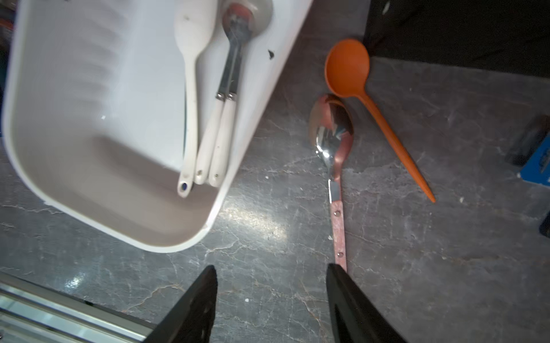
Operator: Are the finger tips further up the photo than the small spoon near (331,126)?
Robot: no
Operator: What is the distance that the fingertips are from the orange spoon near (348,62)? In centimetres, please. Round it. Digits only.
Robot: 17
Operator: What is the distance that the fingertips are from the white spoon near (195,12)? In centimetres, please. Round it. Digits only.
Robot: 19
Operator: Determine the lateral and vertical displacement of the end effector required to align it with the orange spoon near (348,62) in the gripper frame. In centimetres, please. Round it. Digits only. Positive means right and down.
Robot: (7, -9)
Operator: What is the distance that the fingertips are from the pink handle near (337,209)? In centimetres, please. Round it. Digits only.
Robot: 12
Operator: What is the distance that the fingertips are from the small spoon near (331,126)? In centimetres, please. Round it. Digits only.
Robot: 14
